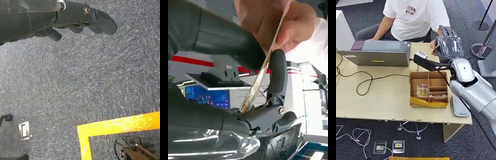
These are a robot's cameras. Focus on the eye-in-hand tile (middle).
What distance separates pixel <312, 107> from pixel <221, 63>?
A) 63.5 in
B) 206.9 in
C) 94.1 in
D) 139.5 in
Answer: B
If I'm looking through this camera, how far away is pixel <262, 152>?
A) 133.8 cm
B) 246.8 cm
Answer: B
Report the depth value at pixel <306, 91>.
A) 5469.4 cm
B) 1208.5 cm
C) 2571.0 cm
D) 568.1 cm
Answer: D
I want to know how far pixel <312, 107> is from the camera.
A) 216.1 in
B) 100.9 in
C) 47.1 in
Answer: A
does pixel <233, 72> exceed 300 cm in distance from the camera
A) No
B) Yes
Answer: A
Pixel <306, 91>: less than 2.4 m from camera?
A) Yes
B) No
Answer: B
